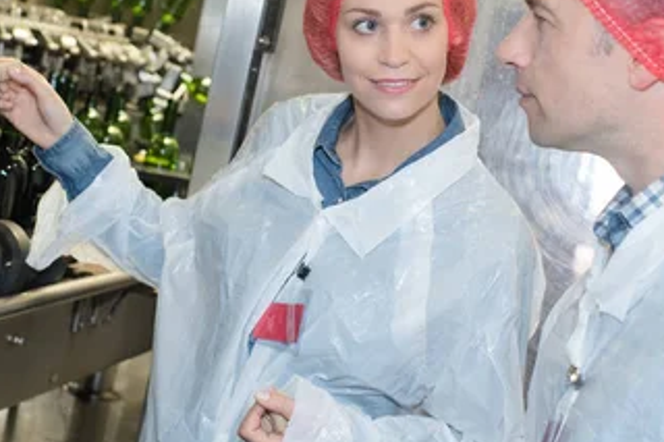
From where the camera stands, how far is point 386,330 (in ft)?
6.14

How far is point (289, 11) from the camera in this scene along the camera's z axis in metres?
2.70

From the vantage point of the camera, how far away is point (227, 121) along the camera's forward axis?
2773 millimetres

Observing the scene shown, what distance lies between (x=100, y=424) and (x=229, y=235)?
2.58 metres

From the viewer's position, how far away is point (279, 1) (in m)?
2.68

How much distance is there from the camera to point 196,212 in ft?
6.92

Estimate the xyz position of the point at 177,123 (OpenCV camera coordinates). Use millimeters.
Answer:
(-535, -338, 4663)

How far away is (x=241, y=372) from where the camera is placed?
1.93 m

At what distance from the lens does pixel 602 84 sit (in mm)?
1353

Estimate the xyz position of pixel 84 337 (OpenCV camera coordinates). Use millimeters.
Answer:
(-634, 298, 3448)

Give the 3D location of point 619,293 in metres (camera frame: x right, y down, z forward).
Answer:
(0.28, 0.07, 1.36)

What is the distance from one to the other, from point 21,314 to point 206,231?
3.47 feet

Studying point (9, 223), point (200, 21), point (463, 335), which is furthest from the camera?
point (200, 21)

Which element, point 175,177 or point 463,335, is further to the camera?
point 175,177

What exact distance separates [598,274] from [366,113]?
0.67 m

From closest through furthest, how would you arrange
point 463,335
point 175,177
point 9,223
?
point 463,335 → point 9,223 → point 175,177

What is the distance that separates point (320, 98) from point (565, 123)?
888 millimetres

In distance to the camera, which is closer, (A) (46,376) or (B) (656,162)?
(B) (656,162)

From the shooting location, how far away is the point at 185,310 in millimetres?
2069

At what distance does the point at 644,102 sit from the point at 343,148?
777 mm

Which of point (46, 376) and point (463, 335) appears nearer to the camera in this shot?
point (463, 335)

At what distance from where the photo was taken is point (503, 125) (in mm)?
2486

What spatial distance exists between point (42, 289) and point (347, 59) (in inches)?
55.7
